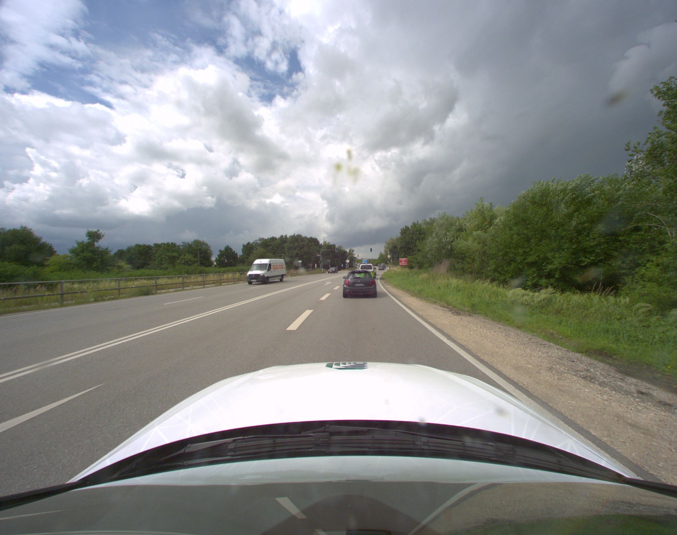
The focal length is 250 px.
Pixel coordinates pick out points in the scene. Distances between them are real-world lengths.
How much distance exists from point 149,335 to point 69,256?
47358 mm

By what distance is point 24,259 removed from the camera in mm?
42435

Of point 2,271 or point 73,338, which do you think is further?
point 2,271

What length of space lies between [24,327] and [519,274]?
20.0 metres

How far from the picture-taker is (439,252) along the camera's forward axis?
28246mm

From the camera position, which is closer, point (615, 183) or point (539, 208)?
point (615, 183)

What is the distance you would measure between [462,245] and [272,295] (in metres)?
12.8

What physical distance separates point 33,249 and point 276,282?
48560 millimetres

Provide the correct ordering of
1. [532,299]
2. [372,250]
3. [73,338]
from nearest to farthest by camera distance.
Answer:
[73,338]
[532,299]
[372,250]

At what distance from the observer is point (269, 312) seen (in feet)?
29.3

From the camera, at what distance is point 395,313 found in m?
8.34

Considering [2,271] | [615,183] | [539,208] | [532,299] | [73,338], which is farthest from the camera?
[2,271]

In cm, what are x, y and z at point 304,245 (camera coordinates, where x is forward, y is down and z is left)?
(6542, -530, 1008)

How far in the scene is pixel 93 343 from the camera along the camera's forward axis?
5418mm

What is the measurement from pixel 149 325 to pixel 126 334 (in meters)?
1.11

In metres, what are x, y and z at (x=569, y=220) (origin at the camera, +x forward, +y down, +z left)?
(12.07, -2.15, -10.80)

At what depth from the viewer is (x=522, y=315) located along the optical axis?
295 inches

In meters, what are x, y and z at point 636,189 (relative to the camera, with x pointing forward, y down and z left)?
(11.09, -3.33, -12.86)

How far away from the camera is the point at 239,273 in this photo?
40.7 metres

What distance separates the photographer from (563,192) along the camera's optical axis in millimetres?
13663

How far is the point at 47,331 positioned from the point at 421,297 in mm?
12957

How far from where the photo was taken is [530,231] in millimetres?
13833

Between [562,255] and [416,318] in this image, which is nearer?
[416,318]
